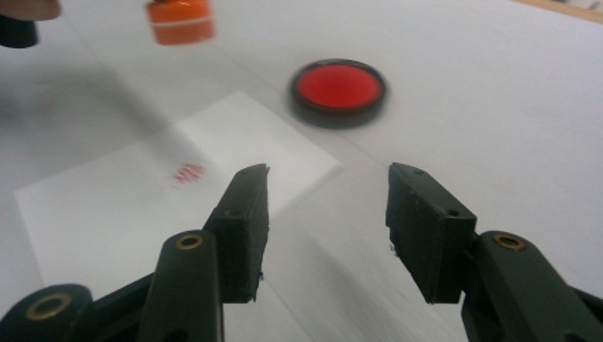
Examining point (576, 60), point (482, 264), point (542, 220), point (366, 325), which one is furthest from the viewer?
point (576, 60)

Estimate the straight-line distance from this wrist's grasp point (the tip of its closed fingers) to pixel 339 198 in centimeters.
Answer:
5.3

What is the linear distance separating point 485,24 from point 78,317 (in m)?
0.37

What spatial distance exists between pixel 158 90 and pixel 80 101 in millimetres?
57

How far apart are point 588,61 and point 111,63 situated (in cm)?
39.7

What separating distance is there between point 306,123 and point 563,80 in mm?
200

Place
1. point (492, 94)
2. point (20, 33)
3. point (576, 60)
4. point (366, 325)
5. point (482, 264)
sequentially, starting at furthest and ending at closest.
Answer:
1. point (576, 60)
2. point (492, 94)
3. point (20, 33)
4. point (366, 325)
5. point (482, 264)

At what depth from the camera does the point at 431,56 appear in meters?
0.26

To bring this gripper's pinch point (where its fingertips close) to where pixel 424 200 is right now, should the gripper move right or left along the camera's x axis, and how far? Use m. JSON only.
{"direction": "right", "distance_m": 0.022}

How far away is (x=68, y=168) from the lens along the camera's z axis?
0.605 ft

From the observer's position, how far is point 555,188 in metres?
0.16

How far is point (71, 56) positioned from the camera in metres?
0.28

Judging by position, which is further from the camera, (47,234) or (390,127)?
(390,127)

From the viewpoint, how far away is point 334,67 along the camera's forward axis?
9.09 inches

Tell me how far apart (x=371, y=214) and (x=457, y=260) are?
85 mm

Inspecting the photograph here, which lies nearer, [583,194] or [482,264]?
[482,264]

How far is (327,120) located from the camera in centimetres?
20.7

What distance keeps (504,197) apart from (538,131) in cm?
6.7

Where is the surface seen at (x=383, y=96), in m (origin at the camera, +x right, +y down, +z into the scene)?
(0.054, -0.049, 0.204)

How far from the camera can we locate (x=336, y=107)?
0.647 ft

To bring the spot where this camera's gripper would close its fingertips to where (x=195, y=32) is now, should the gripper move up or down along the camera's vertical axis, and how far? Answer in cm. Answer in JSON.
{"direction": "up", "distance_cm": 6.2}

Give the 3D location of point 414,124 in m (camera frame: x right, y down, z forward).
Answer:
(0.075, -0.030, 0.203)

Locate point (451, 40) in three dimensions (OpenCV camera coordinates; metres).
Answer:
(0.137, -0.118, 0.280)

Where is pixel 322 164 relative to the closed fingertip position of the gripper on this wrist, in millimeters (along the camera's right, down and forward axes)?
(3, -10, 68)

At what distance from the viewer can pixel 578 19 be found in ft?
0.99

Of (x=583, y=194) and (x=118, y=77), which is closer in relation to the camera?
(x=583, y=194)

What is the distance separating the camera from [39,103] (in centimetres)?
23.1
